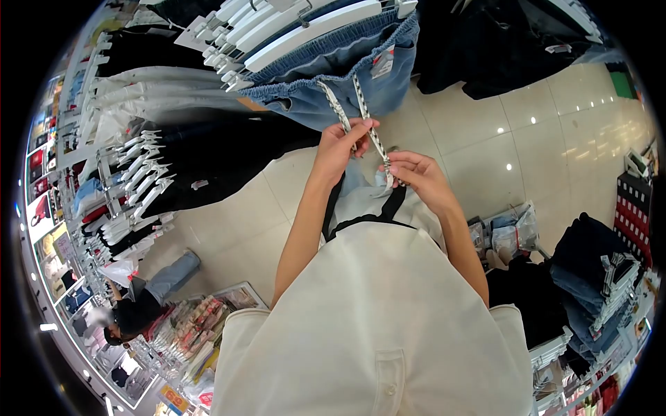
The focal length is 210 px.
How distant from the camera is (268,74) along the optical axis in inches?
10.21

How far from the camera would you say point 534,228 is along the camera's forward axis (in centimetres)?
106.5

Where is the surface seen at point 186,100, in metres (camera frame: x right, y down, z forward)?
(-0.430, -0.333, 0.389)

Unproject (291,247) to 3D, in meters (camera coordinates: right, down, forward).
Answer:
(-0.095, 0.046, 0.379)

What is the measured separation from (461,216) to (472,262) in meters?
0.098

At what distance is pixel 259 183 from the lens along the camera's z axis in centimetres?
157.7

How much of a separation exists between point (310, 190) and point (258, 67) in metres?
0.220

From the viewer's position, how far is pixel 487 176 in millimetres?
1189

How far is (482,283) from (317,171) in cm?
39.3

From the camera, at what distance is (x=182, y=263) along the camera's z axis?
1874 millimetres

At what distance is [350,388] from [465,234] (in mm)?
328

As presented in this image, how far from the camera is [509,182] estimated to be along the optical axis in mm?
1187

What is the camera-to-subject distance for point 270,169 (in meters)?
1.502

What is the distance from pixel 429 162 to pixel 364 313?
0.267m

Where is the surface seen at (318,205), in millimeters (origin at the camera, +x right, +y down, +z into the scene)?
(-42, -28, 368)

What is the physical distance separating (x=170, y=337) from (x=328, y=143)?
6.813 ft

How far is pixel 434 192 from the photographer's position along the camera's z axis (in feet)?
1.115

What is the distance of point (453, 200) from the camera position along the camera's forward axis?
1.123 feet
